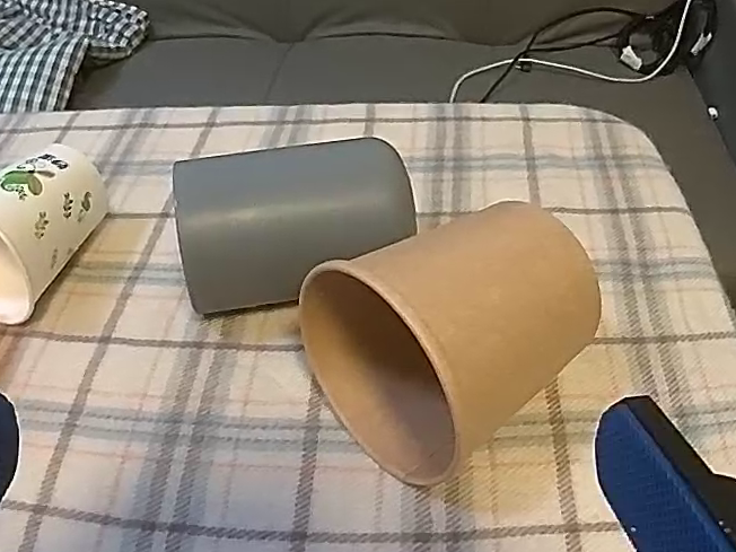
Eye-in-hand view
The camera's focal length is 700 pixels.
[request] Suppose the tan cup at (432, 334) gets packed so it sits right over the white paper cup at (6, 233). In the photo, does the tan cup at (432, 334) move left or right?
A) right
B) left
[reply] B
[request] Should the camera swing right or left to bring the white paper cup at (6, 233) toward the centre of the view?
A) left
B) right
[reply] A
